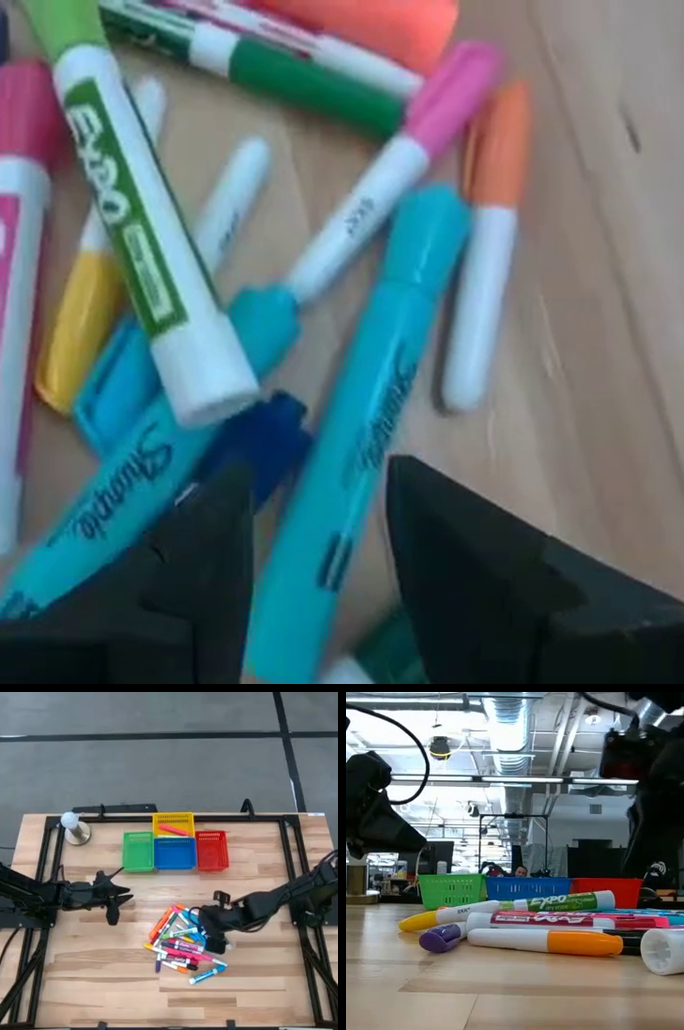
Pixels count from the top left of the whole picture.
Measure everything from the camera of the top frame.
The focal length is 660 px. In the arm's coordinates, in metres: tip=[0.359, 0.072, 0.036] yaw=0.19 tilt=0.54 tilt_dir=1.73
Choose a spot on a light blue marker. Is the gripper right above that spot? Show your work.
Light blue marker: pixel (360, 436)
Spot straight below the gripper: (303, 478)
Error right in the picture: about 0.013 m
Error up in the picture: about 0.010 m
Picture right, in the arm's axes = (cos(yaw), sin(yaw)) = (cos(0.19), sin(0.19)) = (0.982, 0.189)
Picture up, in the arm's axes = (-sin(yaw), cos(yaw)) = (-0.189, 0.982)
Move = error right * picture right + error up * picture up = 0.013 * (0.982, 0.189) + 0.010 * (-0.189, 0.982) = (0.011, 0.012) m
Target = tip + move = (0.359, 0.072) + (0.011, 0.012) = (0.370, 0.084) m
Length of the move = sqrt(0.011^2 + 0.012^2) = 0.016 m
Lined up (within 0.02 m)? 0.016 < 0.02, so yes
